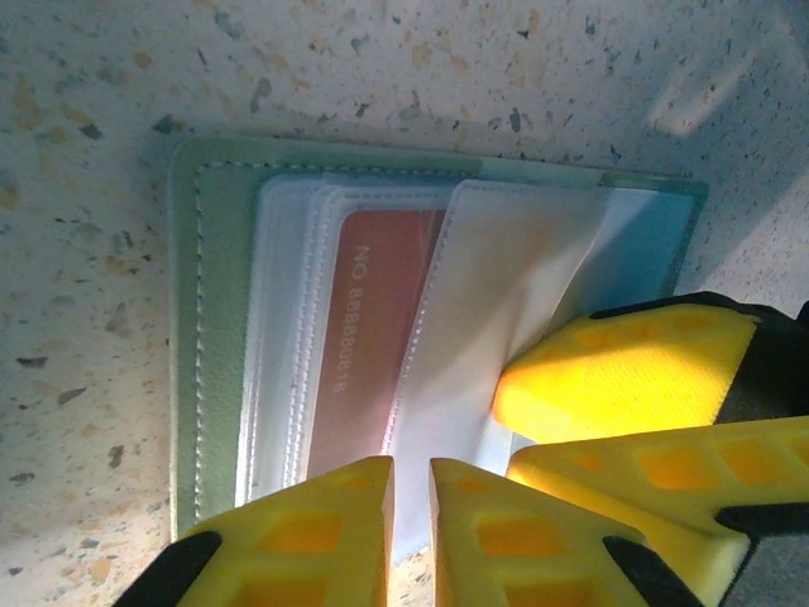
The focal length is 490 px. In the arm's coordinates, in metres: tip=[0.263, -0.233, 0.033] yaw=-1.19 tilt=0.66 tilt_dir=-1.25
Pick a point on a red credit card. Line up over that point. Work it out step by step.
Red credit card: at (386, 247)
Spot straight below the gripper: (360, 430)
Gap right in the picture ≈ 0.007 m
Gap up in the picture ≈ 0.040 m
Picture right, in the arm's axes = (cos(yaw), sin(yaw)) = (cos(-1.19), sin(-1.19)) = (0.372, -0.928)
Picture up, in the arm's axes = (-sin(yaw), cos(yaw)) = (0.928, 0.372)
Move = gap right × picture right + gap up × picture up = 0.007 × (0.372, -0.928) + 0.040 × (0.928, 0.372) = (0.040, 0.008) m
Goal = tip + move = (0.263, -0.233) + (0.040, 0.008) = (0.303, -0.225) m
Length of the move = √(0.040² + 0.008²) = 0.041 m
Already lined up (within 0.02 m)? 0.041 ≥ 0.02, so no
